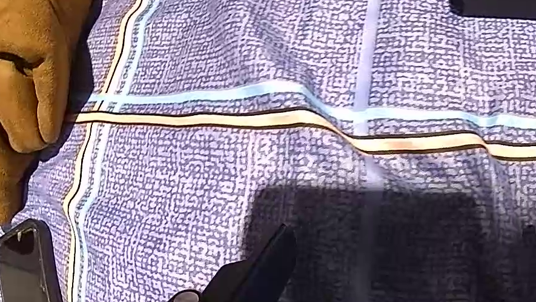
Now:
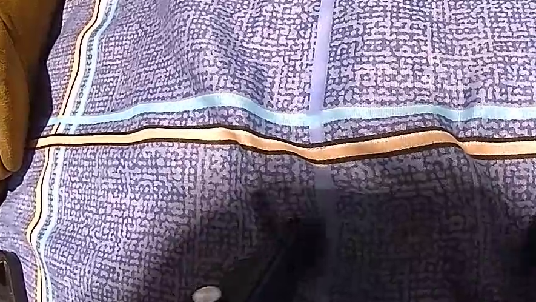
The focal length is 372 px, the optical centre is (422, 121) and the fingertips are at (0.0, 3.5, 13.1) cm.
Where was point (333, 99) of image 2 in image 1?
[377, 99]
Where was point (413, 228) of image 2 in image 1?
[445, 213]
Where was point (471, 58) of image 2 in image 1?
[496, 74]
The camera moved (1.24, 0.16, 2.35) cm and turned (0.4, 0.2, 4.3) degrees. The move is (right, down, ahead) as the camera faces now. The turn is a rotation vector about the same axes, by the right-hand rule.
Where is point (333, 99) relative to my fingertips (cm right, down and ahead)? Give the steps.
Same point in image 1: (377, 99)
Lens distortion: small
Without the rotation = (377, 99) rotated by (-0.4, -0.2, -4.3) degrees = (374, 105)
Shift in x = 374 − 333 = 41 px
Pixels from centre = 374 − 422 = -48 px
Depth = (focal length × move right − pixels from centre × move ahead) / shift = (372 × 1.24 − (-48) × 2.35) / 41 = (461.28 − (-112.8)) / 41 = 574.08 / 41 = 14.0 cm
Right of the camera = (x − centre x) × depth / focal length = (333 − 422) × 14.0 / 372 = -3.3 cm
Down from the camera = (y − centre y) × depth / focal length = (99 − 121) × 14.0 / 372 = -0.8 cm
From the fingertips = (right, down, depth) − fingertips = (-3.3, -0.8, 14.0) − (0.0, 3.5, 13.1) = (-3.3, -4.3, 0.9) cm
Would closing now pinch that exact spot? no
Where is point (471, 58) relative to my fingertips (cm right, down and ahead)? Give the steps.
Same point in image 1: (496, 74)
Lens distortion: small
Without the rotation = (496, 74) rotated by (-0.4, -0.2, -4.3) degrees = (491, 71)
Shift in x = 491 − 471 = 20 px
Pixels from centre = 491 − 422 = 69 px
Depth = (focal length × move right − pixels from centre × move ahead) / shift = (372 × 1.24 − 69 × 2.35) / 20 = (461.28 − 162.15) / 20 = 299.13 / 20 = 15.0 cm
Right of the camera = (x − centre x) × depth / focal length = (471 − 422) × 15.0 / 372 = 2.0 cm
Down from the camera = (y − centre y) × depth / focal length = (58 − 121) × 15.0 / 372 = -2.5 cm
From the fingertips = (right, down, depth) − fingertips = (2.0, -2.5, 15.0) − (0.0, 3.5, 13.1) = (2.0, -6.0, 1.9) cm
Would closing now pinch that exact spot? no
